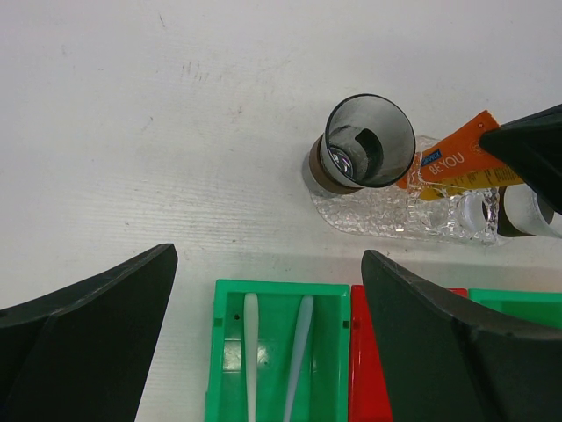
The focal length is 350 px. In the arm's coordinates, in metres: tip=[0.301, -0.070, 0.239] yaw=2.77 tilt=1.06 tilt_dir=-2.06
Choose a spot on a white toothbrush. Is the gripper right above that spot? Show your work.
White toothbrush: at (307, 303)
Spot straight below the gripper: (231, 264)
Error right in the image ≈ 0.081 m
Error up in the image ≈ -0.039 m
Image right, in the arm's axes = (cos(yaw), sin(yaw)) = (cos(2.77), sin(2.77)) = (-0.932, 0.363)
Image up, in the arm's axes = (-sin(yaw), cos(yaw)) = (-0.363, -0.932)
Move = error right · image right + error up · image up = 0.081 · (-0.932, 0.363) + (-0.039) · (-0.363, -0.932) = (-0.061, 0.066) m
Target = tip + move = (0.301, -0.070) + (-0.061, 0.066) = (0.240, -0.004) m
Distance to move = √((-0.061)² + 0.066²) = 0.090 m
Lined up (within 0.02 m)? 0.090 ≥ 0.02, so no
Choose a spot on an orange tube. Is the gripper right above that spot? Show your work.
Orange tube: at (457, 156)
Spot straight below the gripper: (231, 264)
Error right in the image ≈ 0.184 m
Error up in the image ≈ 0.094 m
Image right, in the arm's axes = (cos(yaw), sin(yaw)) = (cos(2.77), sin(2.77)) = (-0.932, 0.363)
Image up, in the arm's axes = (-sin(yaw), cos(yaw)) = (-0.363, -0.932)
Move = error right · image right + error up · image up = 0.184 · (-0.932, 0.363) + 0.094 · (-0.363, -0.932) = (-0.206, -0.021) m
Target = tip + move = (0.301, -0.070) + (-0.206, -0.021) = (0.095, -0.091) m
Distance to move = √((-0.206)² + (-0.021)²) = 0.207 m
Lined up (within 0.02 m)? 0.207 ≥ 0.02, so no
